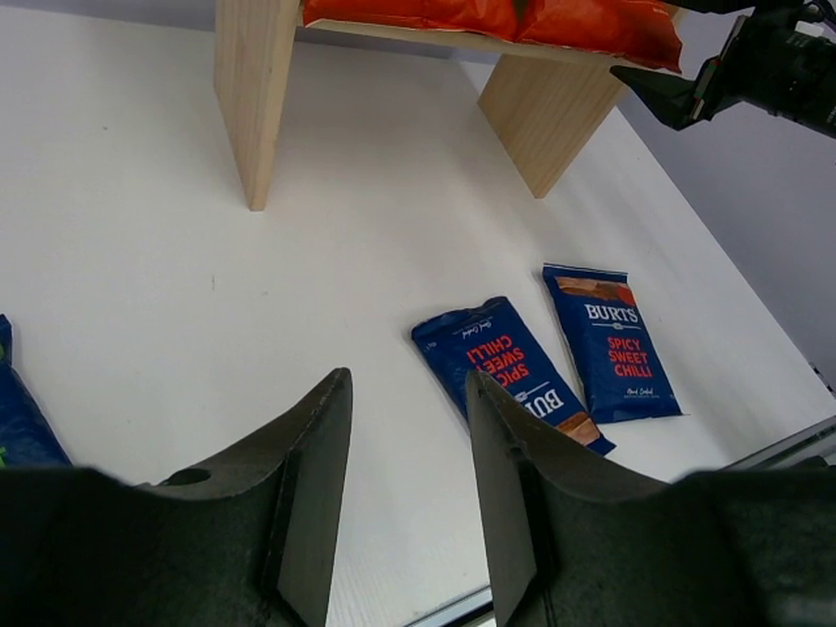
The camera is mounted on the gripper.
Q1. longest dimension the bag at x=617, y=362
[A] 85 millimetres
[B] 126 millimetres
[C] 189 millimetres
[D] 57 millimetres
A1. C

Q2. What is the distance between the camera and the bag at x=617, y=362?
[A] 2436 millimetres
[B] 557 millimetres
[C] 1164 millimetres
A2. B

